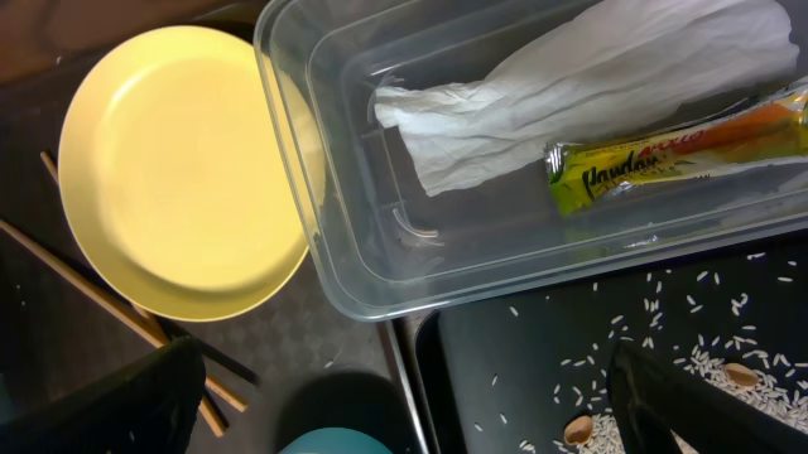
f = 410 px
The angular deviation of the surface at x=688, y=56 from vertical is 82°.
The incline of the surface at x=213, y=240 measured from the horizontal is 1°.
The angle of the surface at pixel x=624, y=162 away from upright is 80°.
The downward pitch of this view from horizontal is 80°.
